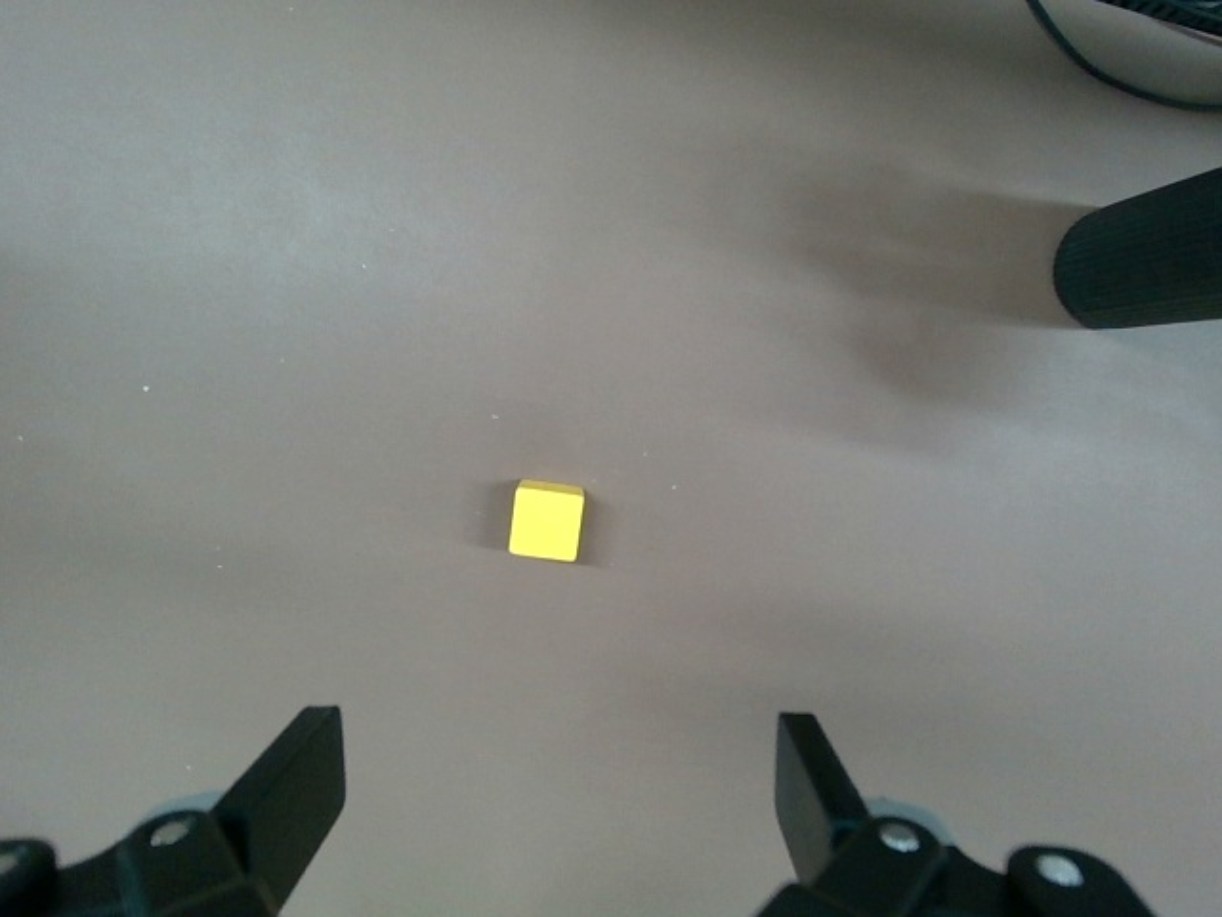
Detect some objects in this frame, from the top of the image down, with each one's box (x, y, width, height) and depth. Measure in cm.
black cylinder: [1054, 168, 168, 161], 46.8 cm
yellow cube: [508, 480, 76, 82], 53.8 cm

